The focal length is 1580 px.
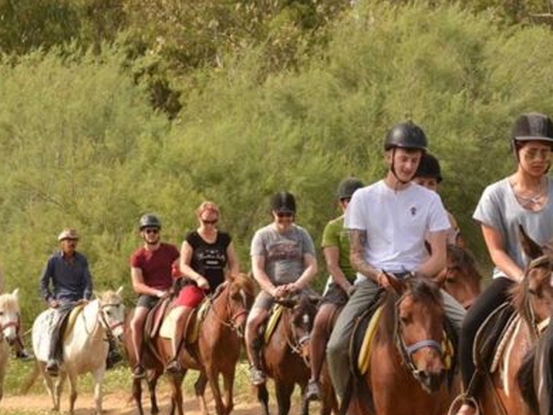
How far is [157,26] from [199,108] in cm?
1151

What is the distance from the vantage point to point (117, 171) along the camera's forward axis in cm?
3121

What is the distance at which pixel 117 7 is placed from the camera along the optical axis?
5109cm

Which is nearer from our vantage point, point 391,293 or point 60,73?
point 391,293

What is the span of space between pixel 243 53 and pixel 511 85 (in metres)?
7.82

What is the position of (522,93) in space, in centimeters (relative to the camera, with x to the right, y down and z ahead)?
(524, -244, 3353)

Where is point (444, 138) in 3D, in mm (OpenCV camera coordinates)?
(3357, -1382, 31530)

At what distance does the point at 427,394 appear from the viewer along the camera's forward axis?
39.1 ft

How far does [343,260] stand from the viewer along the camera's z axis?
16320 mm

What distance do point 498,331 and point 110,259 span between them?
19.7 metres

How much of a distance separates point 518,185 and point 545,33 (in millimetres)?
25927

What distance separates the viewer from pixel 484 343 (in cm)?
1066

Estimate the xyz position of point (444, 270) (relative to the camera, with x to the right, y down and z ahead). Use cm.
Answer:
(128, 48, 1204)

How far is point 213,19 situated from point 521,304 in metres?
37.9

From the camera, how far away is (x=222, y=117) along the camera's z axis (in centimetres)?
3464

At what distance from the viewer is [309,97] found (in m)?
34.5

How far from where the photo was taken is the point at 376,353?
12025 millimetres

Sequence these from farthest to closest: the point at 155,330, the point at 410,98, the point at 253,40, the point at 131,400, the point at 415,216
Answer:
the point at 253,40 → the point at 410,98 → the point at 131,400 → the point at 155,330 → the point at 415,216

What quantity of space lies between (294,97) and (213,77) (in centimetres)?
399

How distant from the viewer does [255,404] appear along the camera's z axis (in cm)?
2434

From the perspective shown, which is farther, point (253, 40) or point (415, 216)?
point (253, 40)

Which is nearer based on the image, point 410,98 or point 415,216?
point 415,216

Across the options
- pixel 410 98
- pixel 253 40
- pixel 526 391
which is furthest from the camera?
pixel 253 40
